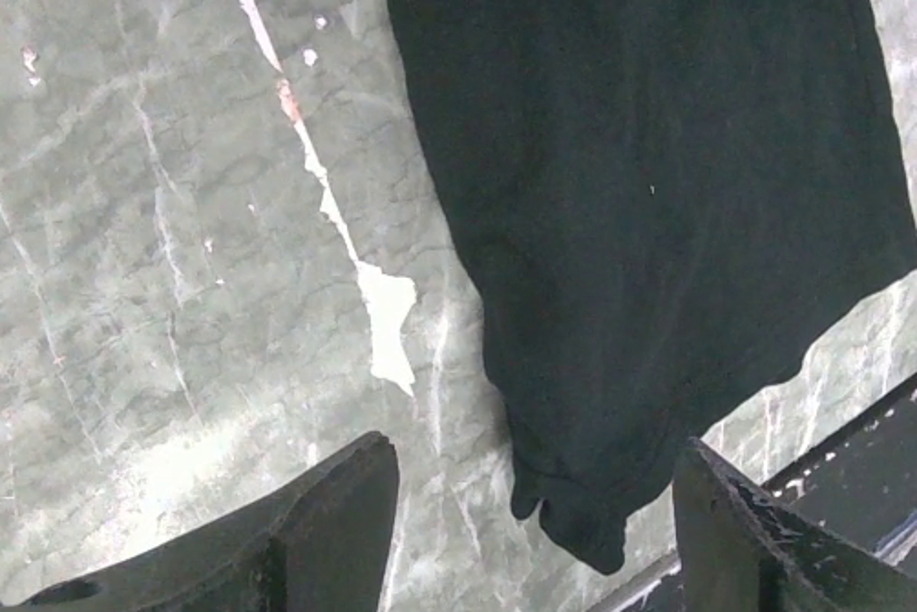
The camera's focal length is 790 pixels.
Prompt: Say the depth of the black cloth at (x=643, y=57).
Response: about 24.2 centimetres

Prompt: Is it a move to the right to line the TCP up with the black cloth at (x=643, y=57)?
Response: yep

